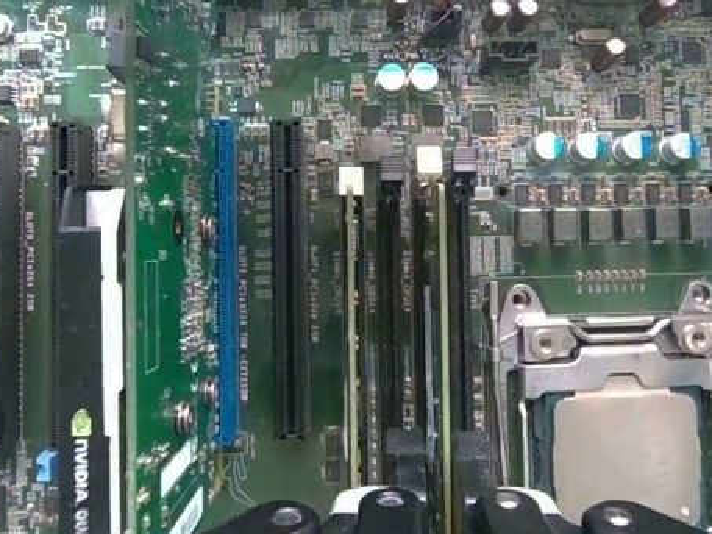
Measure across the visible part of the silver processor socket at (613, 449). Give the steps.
True size ≈ 4.4 cm
Edge pixels: (553, 449), (700, 449)
Size in pixels = 700 - 553 = 147 px
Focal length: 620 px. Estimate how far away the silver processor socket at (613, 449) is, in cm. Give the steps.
Depth = focal length · true size / size in pixels = 620 · 4.4 / 147 = 18.6 cm
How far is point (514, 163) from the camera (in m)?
0.186
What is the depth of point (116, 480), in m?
0.109
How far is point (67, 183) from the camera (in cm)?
16.8
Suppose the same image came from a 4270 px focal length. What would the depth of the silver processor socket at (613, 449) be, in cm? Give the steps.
Depth = focal length · true size / size in pixels = 4270 · 4.4 / 147 = 127.8 cm
